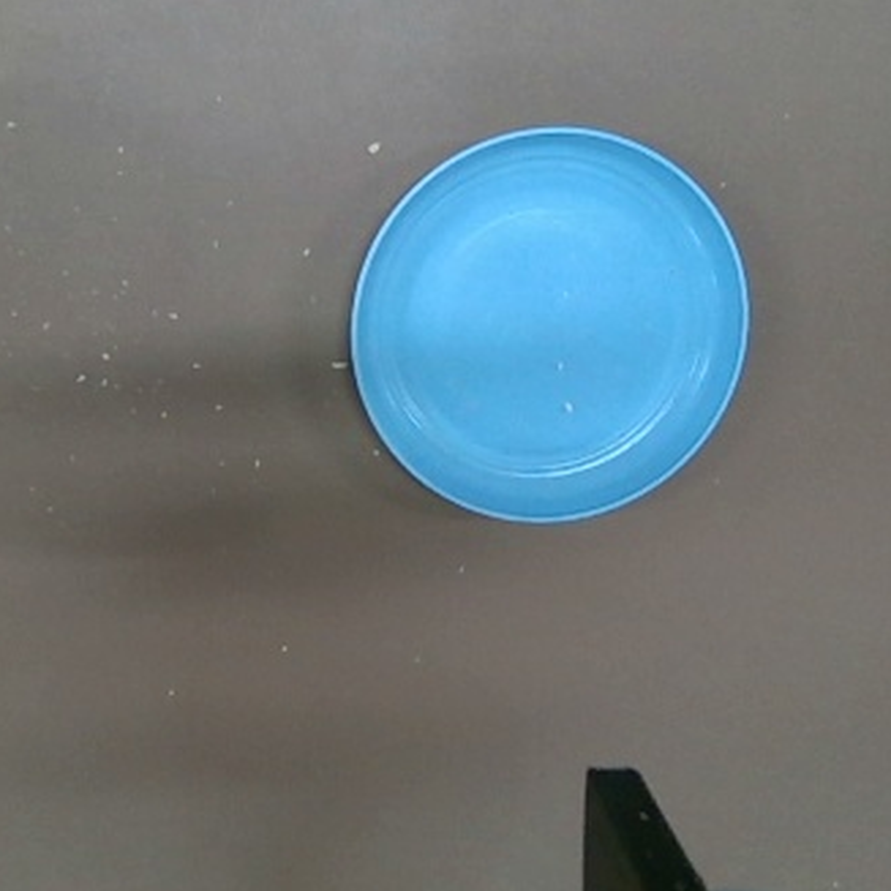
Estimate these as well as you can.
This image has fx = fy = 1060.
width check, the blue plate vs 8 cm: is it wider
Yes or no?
Yes.
